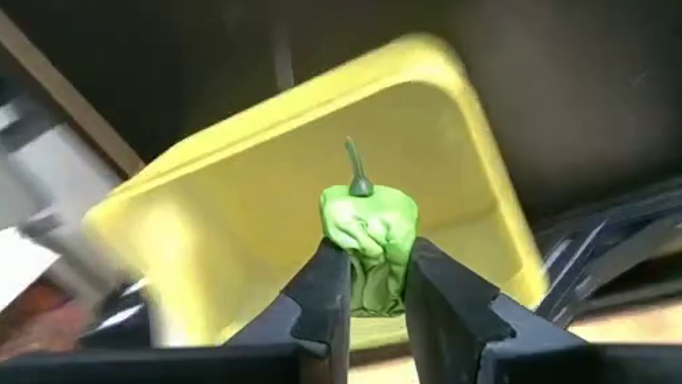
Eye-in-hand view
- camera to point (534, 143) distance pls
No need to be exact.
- around 22 centimeters
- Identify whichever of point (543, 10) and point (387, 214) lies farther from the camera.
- point (543, 10)
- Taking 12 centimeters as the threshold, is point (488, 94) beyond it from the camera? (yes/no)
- yes
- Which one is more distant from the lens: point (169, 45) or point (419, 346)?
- point (169, 45)
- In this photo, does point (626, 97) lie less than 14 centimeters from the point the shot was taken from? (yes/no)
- no
